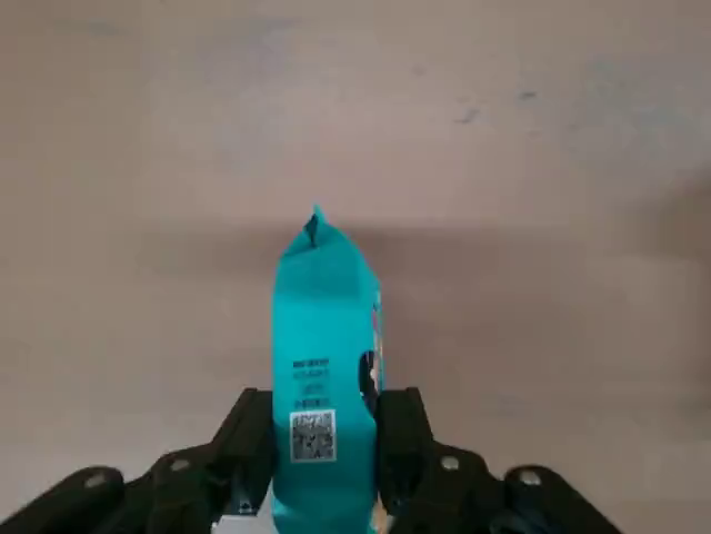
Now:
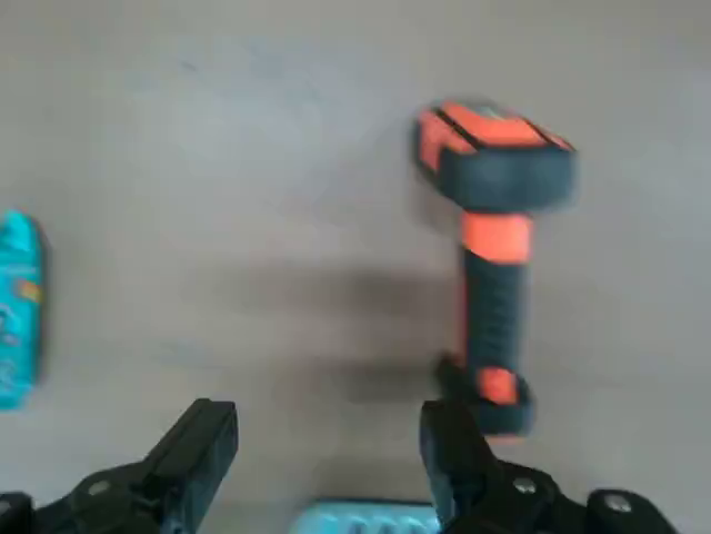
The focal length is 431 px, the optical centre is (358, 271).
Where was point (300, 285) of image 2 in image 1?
[626, 325]
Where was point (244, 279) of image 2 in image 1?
[568, 323]
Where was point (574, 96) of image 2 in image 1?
out of view
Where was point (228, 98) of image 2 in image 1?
[566, 130]
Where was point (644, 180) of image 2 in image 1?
out of view
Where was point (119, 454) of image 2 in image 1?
hidden
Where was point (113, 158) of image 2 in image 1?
[438, 203]
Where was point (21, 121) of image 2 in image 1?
[341, 169]
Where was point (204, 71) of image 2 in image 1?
[542, 102]
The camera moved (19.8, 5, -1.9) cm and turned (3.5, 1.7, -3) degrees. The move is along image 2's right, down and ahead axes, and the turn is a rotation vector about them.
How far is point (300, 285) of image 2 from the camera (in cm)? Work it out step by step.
Same point in image 1: (626, 325)
Lens distortion: small
Corrected for the turn = (626, 325) rotated by (-3.5, -1.7, 3) degrees = (607, 364)
Parallax in x = 607 − 300 = 307 px
Pixels from centre = 607 − 358 = 249 px
Depth = (focal length × move right − pixels from centre × move ahead) / parallax = (431 × 19.8 − 249 × (-1.9)) / 307 = (8533.8 − (-473.1)) / 307 = 9006.9 / 307 = 29.3 cm
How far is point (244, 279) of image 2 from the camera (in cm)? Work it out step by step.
Same point in image 1: (568, 323)
Lens distortion: small
Corrected for the turn = (568, 323) rotated by (-3.5, -1.7, 3) degrees = (551, 360)
Parallax in x = 551 − 244 = 307 px
Pixels from centre = 551 − 358 = 193 px
Depth = (focal length × move right − pixels from centre × move ahead) / parallax = (431 × 19.8 − 193 × (-1.9)) / 307 = (8533.8 − (-366.7)) / 307 = 8900.5 / 307 = 29.0 cm
